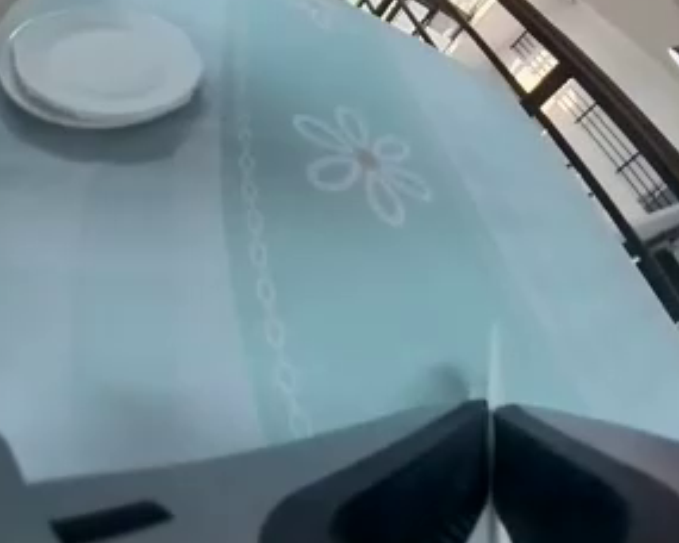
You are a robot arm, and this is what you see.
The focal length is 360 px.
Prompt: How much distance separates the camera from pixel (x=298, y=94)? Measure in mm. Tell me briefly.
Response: The image puts pixel (x=298, y=94) at a depth of 375 millimeters.

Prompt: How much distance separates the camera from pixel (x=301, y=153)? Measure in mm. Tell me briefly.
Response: The image puts pixel (x=301, y=153) at a depth of 326 millimeters.

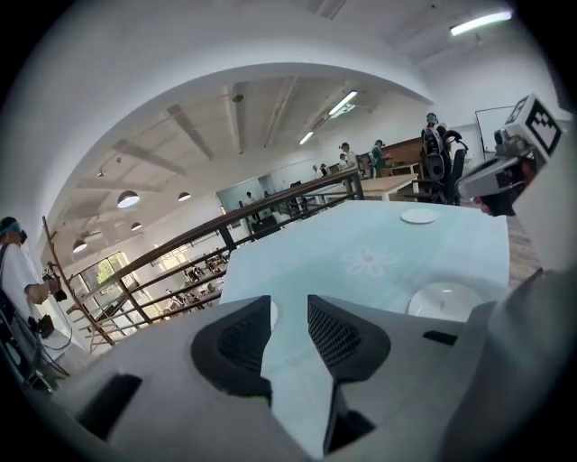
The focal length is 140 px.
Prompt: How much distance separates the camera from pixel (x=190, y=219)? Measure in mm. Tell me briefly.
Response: The image puts pixel (x=190, y=219) at a depth of 5119 millimeters.

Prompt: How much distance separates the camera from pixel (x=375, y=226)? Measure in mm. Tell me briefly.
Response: The image puts pixel (x=375, y=226) at a depth of 515 millimeters.

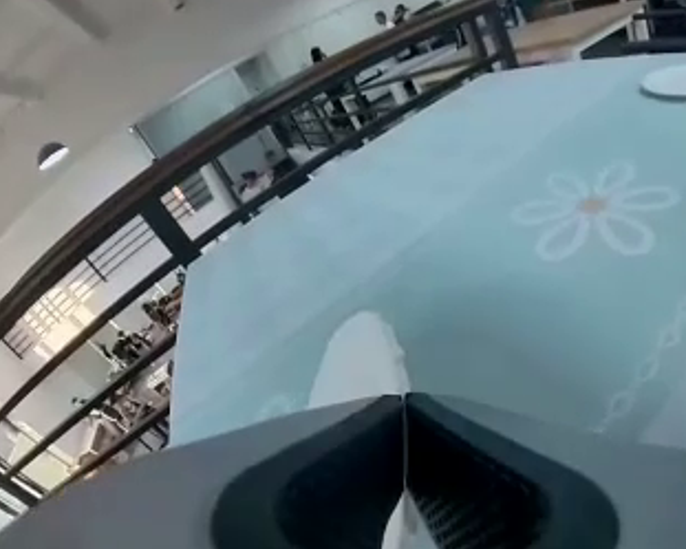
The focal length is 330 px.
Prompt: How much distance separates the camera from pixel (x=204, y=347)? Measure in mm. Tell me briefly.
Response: The image puts pixel (x=204, y=347) at a depth of 437 millimeters.

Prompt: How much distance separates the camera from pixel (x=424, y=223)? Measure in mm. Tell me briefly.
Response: The image puts pixel (x=424, y=223) at a depth of 386 millimeters.

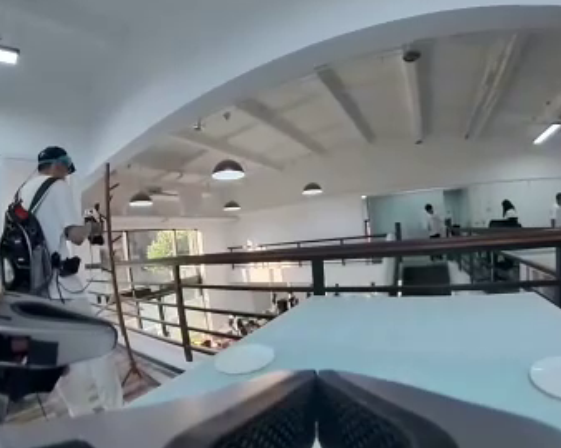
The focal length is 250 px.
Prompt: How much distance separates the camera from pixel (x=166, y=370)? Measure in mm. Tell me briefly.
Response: The image puts pixel (x=166, y=370) at a depth of 1963 millimeters.

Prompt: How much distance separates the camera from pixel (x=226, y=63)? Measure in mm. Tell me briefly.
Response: The image puts pixel (x=226, y=63) at a depth of 1668 millimeters.

